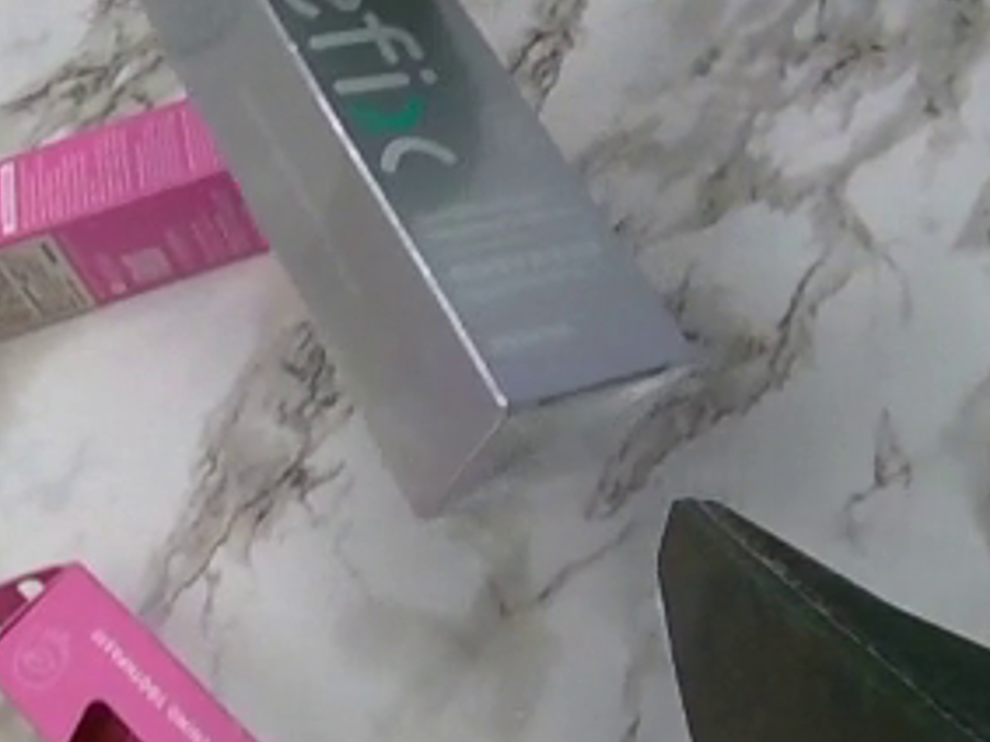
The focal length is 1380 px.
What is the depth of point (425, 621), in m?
0.330
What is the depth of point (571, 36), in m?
0.412
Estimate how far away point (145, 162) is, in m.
0.380
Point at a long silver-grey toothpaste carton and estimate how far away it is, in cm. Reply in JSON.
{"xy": [484, 313], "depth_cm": 22.3}
